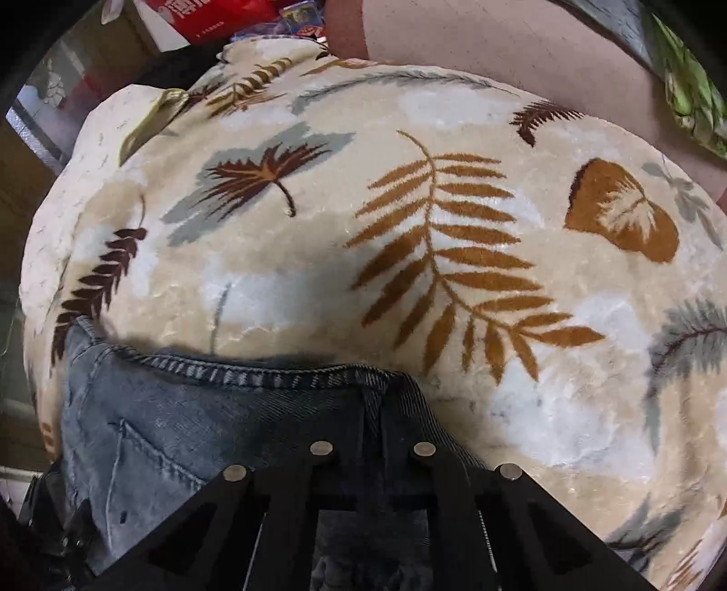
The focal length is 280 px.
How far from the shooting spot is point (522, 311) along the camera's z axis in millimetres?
127

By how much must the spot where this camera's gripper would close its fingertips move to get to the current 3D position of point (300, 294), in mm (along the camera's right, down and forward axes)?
(-36, -50, 14)

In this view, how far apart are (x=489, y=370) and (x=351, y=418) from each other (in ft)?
0.221

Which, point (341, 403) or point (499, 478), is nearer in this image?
point (499, 478)

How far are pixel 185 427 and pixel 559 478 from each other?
17.8 centimetres

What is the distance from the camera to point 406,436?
0.295 ft

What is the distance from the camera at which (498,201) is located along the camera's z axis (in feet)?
0.493

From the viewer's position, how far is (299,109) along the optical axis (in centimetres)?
21.5

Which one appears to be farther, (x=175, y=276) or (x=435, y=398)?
(x=175, y=276)

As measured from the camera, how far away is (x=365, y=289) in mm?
142

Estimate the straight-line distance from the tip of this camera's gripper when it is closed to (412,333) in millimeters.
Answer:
36

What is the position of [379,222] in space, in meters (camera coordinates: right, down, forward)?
(0.007, -0.056, 0.155)

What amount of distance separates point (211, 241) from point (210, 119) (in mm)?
222

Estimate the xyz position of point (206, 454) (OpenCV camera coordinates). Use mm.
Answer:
(-71, 59, 98)

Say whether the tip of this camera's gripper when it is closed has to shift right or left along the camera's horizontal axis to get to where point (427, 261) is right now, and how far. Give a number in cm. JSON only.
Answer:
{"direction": "right", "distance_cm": 3.1}

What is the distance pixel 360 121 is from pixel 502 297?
18.4 cm

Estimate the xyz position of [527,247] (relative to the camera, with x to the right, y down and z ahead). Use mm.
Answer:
(92, -41, 138)

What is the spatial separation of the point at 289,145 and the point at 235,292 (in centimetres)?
13.6

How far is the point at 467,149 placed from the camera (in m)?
0.168

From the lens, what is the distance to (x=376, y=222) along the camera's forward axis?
0.155 metres

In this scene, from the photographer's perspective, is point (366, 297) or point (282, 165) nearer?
point (366, 297)

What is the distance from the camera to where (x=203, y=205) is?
0.598ft

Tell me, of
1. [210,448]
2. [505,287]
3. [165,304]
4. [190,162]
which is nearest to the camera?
[210,448]

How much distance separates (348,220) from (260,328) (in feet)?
0.261

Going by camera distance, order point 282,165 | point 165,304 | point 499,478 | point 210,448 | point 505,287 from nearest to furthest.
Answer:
point 499,478 < point 210,448 < point 505,287 < point 165,304 < point 282,165

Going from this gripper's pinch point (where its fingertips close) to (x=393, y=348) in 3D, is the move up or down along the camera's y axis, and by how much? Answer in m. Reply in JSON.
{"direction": "up", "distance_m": 0.023}

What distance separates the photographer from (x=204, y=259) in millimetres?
160
